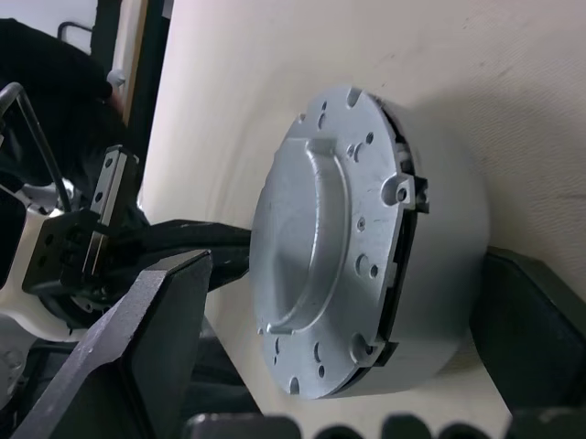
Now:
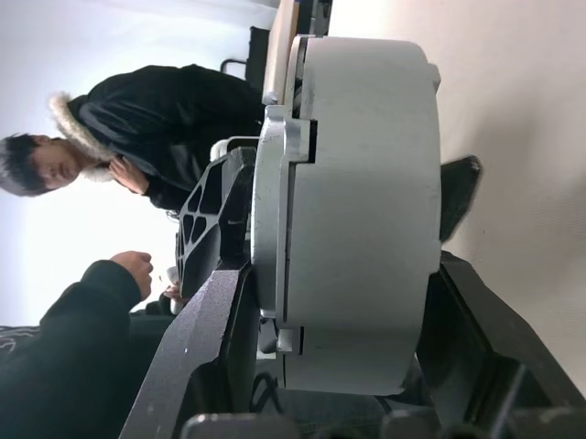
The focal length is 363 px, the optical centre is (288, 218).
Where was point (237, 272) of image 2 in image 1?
on the gripper
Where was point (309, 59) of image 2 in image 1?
moved
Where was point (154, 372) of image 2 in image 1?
on the gripper
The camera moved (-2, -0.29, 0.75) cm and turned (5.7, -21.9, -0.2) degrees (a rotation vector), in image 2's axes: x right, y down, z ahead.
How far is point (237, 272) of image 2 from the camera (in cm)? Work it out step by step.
Match in image 1: it moves with the camera, so can't triangulate
Estimated depth ≈ 7.9 cm
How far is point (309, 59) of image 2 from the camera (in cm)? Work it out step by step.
Match in image 1: it moved, so can't triangulate
Estimated depth ≈ 8.1 cm
